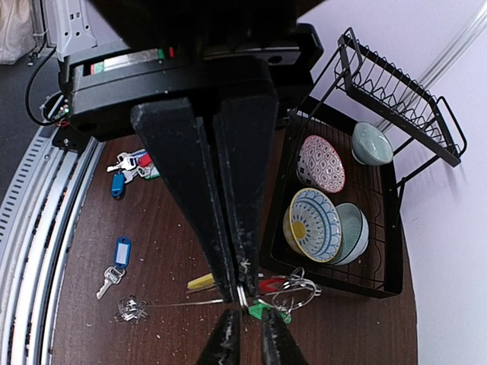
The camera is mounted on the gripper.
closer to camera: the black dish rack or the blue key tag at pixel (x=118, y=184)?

The blue key tag is in front.

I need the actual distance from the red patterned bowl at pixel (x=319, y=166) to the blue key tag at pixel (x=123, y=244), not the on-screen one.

About 364 mm.

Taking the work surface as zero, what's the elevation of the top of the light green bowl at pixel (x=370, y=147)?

Its top is 80 mm up.

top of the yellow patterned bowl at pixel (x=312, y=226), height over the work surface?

It reaches 84 mm.

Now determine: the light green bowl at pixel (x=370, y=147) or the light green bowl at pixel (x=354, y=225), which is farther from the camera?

The light green bowl at pixel (x=370, y=147) is farther.

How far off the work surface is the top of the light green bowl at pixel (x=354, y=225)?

Its top is 117 mm up.

